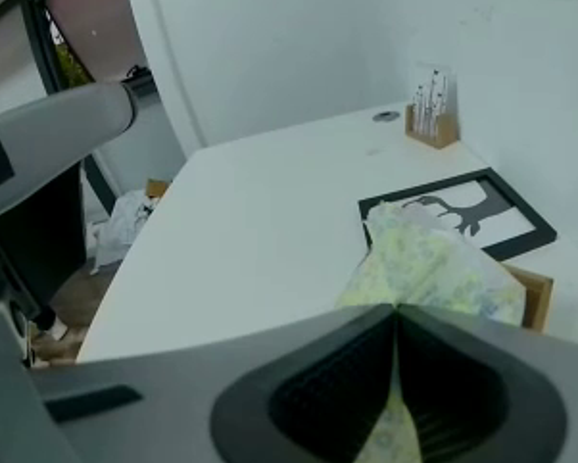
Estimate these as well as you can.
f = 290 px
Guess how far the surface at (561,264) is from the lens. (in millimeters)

206mm

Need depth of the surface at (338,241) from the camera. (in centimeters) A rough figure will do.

36cm

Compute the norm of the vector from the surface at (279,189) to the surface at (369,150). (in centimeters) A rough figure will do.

18cm

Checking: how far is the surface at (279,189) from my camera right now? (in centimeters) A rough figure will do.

50cm

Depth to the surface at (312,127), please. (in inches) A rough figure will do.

27in

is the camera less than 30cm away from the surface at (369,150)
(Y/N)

N

